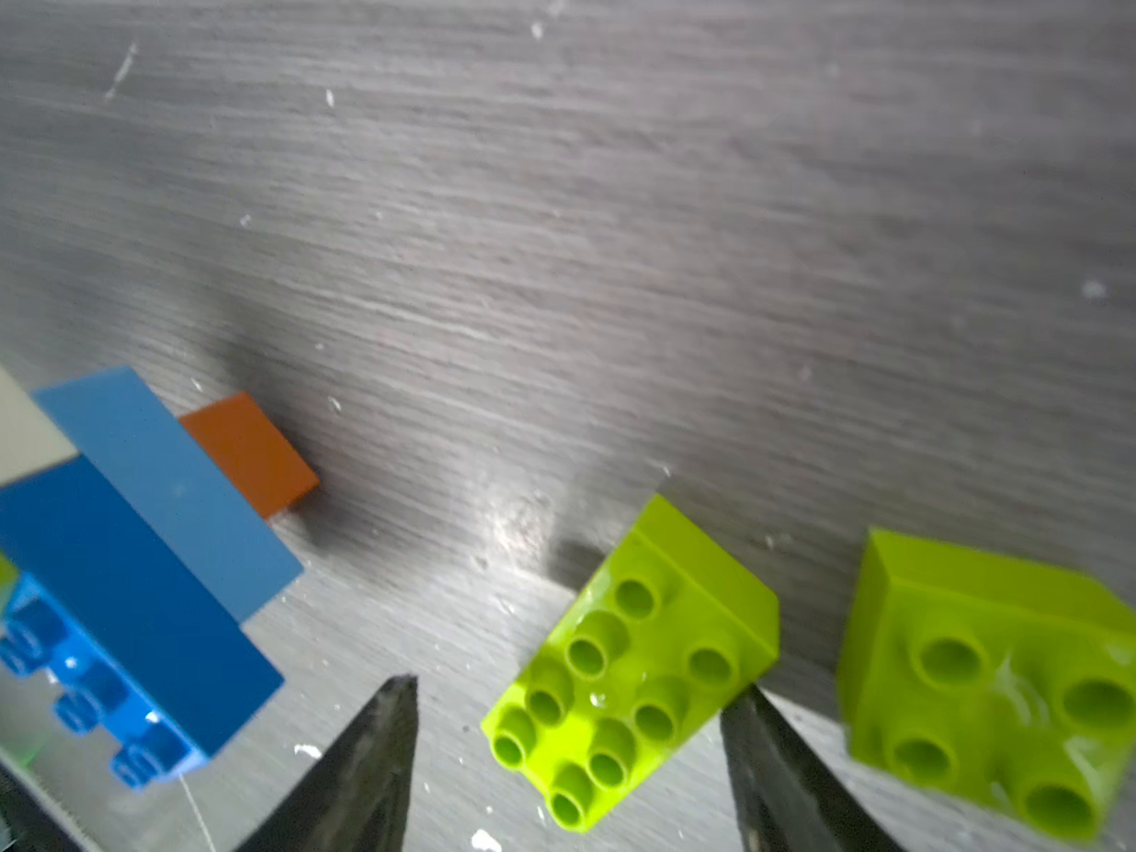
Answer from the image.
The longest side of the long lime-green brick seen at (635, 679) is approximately 0.07 m.
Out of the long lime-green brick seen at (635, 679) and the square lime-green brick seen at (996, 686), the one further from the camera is the long lime-green brick.
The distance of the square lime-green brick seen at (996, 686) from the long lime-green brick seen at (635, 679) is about 0.06 m.
